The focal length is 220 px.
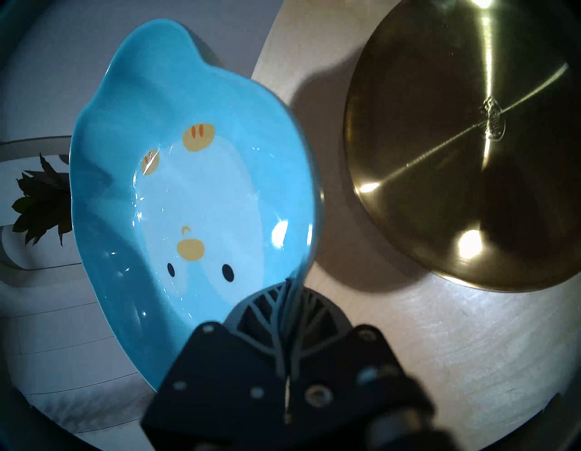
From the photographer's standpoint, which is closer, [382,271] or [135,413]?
[382,271]

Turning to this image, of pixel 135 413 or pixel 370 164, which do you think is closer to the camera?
pixel 370 164

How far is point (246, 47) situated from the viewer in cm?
116.3

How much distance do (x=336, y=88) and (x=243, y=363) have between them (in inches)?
9.56

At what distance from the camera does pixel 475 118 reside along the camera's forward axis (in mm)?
127

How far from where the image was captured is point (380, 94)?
0.170m

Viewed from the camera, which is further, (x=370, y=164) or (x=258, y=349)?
(x=370, y=164)

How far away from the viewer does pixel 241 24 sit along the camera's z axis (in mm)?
993

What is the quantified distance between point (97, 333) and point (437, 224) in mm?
2685

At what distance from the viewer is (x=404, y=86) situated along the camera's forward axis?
0.157 m

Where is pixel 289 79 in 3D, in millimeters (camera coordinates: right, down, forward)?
(3, -181, 260)

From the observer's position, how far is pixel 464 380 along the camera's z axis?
0.148m

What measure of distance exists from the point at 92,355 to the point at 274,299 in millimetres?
2595

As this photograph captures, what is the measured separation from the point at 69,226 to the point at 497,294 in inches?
62.65

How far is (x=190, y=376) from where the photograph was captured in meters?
0.057

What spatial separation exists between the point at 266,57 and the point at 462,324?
382 millimetres

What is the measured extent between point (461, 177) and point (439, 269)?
0.068m

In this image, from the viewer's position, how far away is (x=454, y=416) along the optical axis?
15.1 centimetres

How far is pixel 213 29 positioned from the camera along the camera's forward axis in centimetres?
98.0

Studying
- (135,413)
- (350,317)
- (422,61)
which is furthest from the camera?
(135,413)

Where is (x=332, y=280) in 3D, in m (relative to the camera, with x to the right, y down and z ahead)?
(0.052, 0.063, 0.251)

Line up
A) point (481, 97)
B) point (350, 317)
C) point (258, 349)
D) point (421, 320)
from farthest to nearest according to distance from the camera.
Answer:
point (350, 317) > point (421, 320) > point (481, 97) > point (258, 349)

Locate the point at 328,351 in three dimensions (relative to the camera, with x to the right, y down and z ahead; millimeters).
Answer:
(12, 38, 64)
